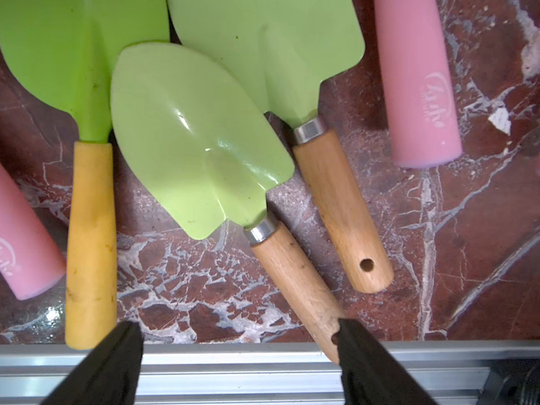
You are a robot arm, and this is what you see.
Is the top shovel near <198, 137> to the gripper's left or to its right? left
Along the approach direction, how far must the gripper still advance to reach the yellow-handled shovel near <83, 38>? 8.1 centimetres
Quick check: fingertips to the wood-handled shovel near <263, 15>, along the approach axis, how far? 8.4 centimetres
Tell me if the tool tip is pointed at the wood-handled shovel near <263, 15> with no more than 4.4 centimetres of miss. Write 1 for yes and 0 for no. 0
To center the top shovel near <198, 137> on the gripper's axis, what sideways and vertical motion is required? 2.0 centimetres left and 4.0 centimetres up
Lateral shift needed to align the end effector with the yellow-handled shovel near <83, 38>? 7.2 centimetres left
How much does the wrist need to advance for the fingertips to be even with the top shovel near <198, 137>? 7.5 centimetres
